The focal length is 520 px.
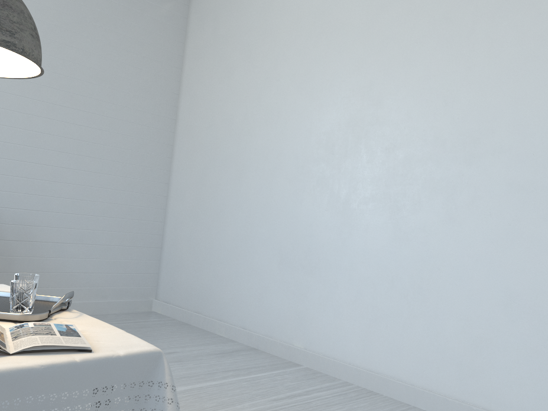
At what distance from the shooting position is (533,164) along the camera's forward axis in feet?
10.5

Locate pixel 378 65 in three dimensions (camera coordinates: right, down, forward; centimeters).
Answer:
(82, -110, 411)

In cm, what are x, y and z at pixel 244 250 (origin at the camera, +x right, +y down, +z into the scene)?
(-28, 43, 500)

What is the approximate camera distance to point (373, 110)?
161 inches

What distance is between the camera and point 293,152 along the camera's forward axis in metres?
4.67

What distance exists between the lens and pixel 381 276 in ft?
12.8

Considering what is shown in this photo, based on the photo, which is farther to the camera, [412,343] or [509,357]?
[412,343]

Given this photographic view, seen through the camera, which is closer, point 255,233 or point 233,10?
point 255,233

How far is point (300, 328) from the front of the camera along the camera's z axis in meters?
4.40

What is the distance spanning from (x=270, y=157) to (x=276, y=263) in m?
0.98

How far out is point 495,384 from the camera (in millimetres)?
3221

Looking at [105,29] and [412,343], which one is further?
[105,29]

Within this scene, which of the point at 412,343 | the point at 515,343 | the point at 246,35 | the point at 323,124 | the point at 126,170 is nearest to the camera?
the point at 515,343

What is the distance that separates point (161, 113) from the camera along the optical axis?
5940mm

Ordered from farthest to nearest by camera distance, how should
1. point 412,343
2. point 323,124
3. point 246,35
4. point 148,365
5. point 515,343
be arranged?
point 246,35
point 323,124
point 412,343
point 515,343
point 148,365

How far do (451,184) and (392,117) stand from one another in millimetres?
727

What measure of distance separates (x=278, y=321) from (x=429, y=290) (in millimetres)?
1505

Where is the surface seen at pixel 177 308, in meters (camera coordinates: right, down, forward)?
(-1.04, 1.11, 5.65)

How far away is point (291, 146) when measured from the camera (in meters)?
4.70

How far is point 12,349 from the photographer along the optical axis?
1467 mm

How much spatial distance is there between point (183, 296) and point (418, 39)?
11.4 ft

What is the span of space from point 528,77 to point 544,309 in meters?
1.44

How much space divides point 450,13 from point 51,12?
144 inches
